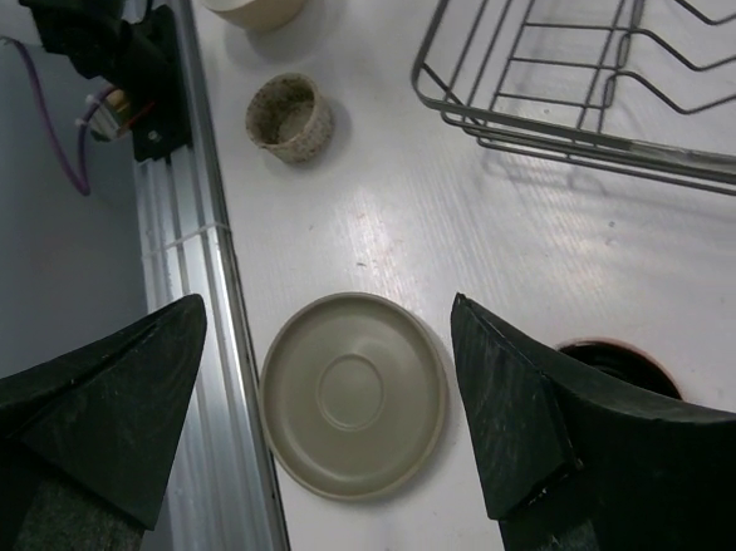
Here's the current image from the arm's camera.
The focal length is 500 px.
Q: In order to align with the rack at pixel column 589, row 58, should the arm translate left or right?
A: Right.
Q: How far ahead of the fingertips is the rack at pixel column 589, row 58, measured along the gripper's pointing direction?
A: Approximately 10.1 inches.
